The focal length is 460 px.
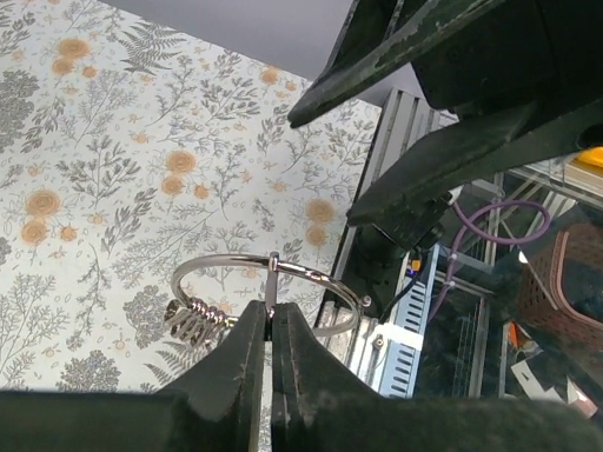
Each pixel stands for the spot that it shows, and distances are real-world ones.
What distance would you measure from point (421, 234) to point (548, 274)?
0.953 ft

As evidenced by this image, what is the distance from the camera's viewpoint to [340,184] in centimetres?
67.1

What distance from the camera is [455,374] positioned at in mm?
558

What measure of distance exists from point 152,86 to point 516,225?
58.7 cm

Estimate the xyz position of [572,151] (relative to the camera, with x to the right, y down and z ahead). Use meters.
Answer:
(0.087, -0.024, 0.151)

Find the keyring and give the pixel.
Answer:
(272, 268)

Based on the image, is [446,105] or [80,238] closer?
[446,105]

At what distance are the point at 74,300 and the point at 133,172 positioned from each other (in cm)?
19.0

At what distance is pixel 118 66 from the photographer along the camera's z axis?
0.694m

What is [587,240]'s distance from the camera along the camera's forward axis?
0.724 meters

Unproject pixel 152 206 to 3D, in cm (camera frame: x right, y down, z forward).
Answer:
(-19.3, -2.5, 58.5)

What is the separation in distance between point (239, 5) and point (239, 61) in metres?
0.088

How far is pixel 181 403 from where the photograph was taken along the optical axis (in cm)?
3.7

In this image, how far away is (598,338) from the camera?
635 millimetres

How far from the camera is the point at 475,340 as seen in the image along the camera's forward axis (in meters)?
0.589

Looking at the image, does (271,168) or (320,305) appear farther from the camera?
(271,168)

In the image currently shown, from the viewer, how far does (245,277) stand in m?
0.562

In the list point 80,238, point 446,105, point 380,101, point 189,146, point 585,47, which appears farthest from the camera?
point 380,101
